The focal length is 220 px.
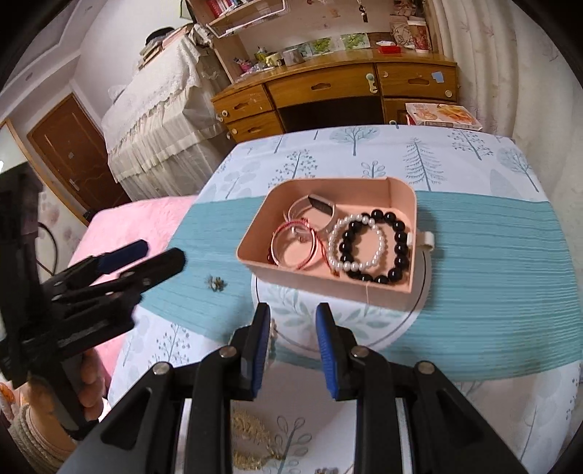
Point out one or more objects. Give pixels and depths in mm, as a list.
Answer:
- white turntable [364, 328]: 191 mm

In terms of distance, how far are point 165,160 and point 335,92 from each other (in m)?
1.185

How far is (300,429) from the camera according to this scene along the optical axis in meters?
0.154

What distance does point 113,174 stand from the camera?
5.409 feet

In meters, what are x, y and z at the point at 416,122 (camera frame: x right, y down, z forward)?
(0.382, -0.395, 0.525)

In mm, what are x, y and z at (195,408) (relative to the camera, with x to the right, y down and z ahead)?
(-29, 47, 49)

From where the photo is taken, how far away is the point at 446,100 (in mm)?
578

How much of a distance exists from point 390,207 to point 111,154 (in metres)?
2.395

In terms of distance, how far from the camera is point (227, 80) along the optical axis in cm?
103.8

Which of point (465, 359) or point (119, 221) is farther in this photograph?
point (119, 221)

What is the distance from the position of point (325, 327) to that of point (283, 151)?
0.400 metres

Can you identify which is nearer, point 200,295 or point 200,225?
point 200,295

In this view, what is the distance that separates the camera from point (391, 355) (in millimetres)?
168

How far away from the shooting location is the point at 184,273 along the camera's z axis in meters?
0.319

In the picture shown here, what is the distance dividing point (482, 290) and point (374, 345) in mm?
127

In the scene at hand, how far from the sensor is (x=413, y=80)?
1.908 feet

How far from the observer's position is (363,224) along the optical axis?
9.90 inches

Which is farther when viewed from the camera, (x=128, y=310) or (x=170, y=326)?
(x=170, y=326)
